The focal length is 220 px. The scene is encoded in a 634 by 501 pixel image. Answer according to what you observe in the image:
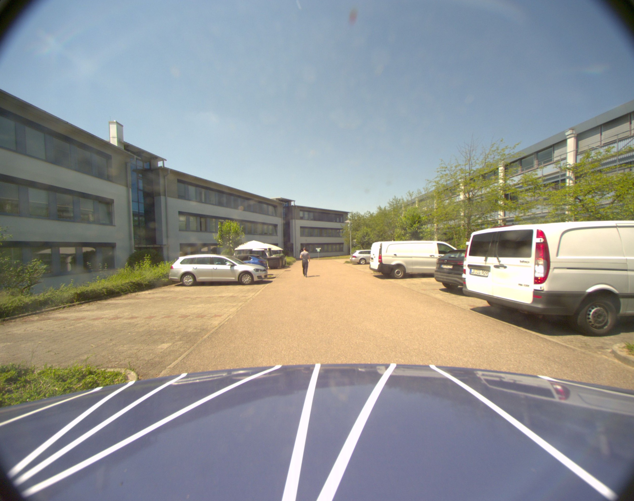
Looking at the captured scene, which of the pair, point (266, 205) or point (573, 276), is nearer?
point (573, 276)

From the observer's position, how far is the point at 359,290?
8852mm

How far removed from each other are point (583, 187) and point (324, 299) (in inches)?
408

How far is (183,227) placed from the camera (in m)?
22.8

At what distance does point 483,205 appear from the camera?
19.5 meters

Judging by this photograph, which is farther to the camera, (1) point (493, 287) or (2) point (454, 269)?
(2) point (454, 269)

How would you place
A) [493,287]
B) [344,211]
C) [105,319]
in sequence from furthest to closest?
1. [344,211]
2. [105,319]
3. [493,287]

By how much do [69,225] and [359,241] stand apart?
22230mm

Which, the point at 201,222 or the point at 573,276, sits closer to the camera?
the point at 573,276

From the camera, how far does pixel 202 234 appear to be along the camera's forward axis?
965 inches

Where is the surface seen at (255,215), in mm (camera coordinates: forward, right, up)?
(32387, -9153, 5436)

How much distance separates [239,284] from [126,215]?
13.3 m

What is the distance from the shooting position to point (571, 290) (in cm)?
345

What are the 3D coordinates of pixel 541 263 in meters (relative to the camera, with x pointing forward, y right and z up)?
(3.57, 3.58, -0.16)

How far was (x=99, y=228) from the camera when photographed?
50.4 feet

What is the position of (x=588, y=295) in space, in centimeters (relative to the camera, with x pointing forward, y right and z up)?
(348, 422, -66)

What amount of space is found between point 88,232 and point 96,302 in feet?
35.8

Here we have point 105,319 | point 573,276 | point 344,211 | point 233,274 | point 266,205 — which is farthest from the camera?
point 344,211

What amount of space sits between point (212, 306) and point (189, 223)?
64.2ft

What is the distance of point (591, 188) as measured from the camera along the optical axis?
8.51 metres

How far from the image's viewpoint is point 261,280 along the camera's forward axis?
10687 mm

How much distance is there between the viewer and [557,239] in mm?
3560

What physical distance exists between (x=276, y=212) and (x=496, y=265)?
3559 centimetres
